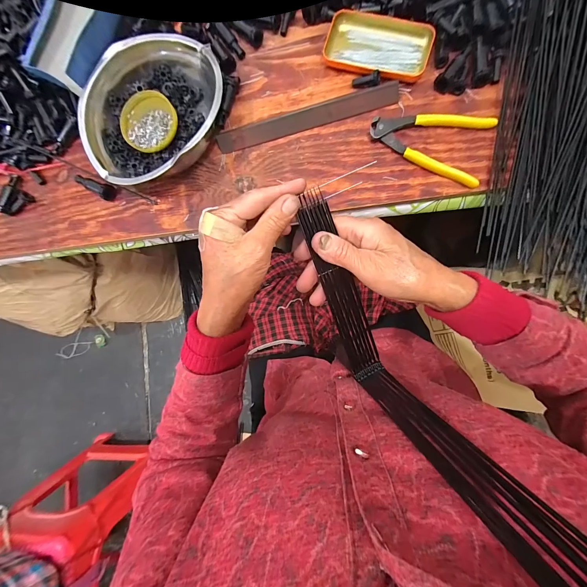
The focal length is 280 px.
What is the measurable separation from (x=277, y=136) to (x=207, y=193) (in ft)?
0.447

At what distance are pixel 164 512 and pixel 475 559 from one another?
22.8cm

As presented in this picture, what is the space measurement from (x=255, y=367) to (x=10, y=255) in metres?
0.472

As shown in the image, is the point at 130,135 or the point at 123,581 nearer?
the point at 123,581

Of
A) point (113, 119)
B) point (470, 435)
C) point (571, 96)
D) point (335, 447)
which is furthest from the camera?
point (113, 119)

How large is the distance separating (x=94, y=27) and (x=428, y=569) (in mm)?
656

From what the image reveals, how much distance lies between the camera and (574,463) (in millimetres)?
178

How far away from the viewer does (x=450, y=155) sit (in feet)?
1.297

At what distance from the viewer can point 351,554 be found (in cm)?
14.2

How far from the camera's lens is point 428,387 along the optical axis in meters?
0.282

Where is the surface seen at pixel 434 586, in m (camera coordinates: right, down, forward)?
(0.057, 0.118, 0.113)

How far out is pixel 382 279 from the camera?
9.53 inches

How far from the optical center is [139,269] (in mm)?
961

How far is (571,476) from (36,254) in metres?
0.700

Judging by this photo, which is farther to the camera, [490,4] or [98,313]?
[98,313]

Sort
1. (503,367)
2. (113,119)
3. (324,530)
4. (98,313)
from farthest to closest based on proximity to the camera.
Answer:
(98,313), (113,119), (503,367), (324,530)

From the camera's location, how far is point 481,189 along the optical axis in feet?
1.266

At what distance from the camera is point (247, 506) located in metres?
0.182

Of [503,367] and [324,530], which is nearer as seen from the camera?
[324,530]

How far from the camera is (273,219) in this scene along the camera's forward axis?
0.811 feet

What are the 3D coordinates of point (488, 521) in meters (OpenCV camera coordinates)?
(0.094, 0.110, 0.135)

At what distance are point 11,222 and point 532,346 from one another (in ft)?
2.441

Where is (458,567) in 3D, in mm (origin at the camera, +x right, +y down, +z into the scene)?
(78, 129, 132)
